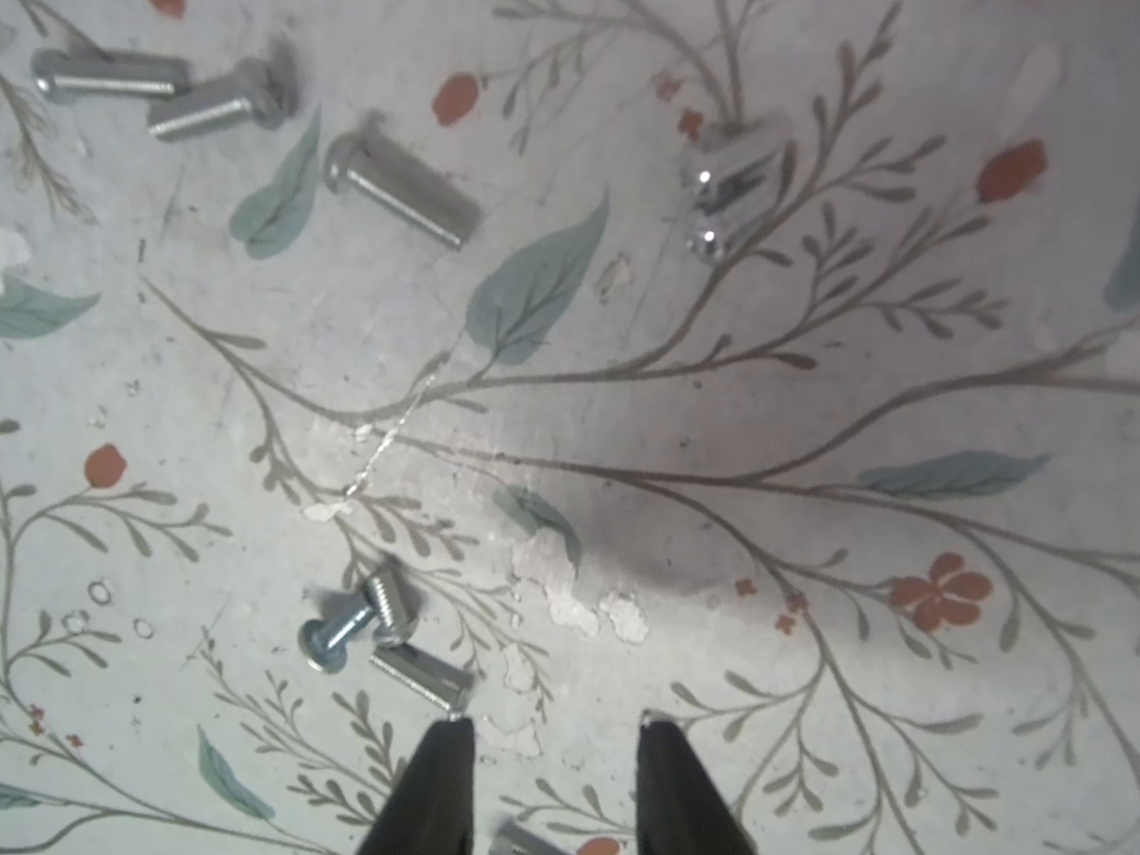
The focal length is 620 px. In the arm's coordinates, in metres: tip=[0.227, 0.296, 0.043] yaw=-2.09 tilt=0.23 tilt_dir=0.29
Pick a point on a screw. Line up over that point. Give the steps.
Screw: at (244, 95)
Where the gripper would land: (582, 618)
Offset right in the image ≈ -0.054 m
Offset up in the image ≈ 0.091 m
Image right, in the arm's axes = (cos(yaw), sin(yaw)) = (cos(-2.09), sin(-2.09)) = (-0.496, -0.868)
Image up, in the arm's axes = (-sin(yaw), cos(yaw)) = (0.868, -0.496)
Move = offset right × image right + offset up × image up = -0.054 × (-0.496, -0.868) + 0.091 × (0.868, -0.496) = (0.106, 0.002) m
Goal = tip + move = (0.227, 0.296) + (0.106, 0.002) = (0.333, 0.298) m
Length of the move = √(0.106² + 0.002²) = 0.106 m
Lined up before the move (within 0.02 m)? 0.106 ≥ 0.02, so no
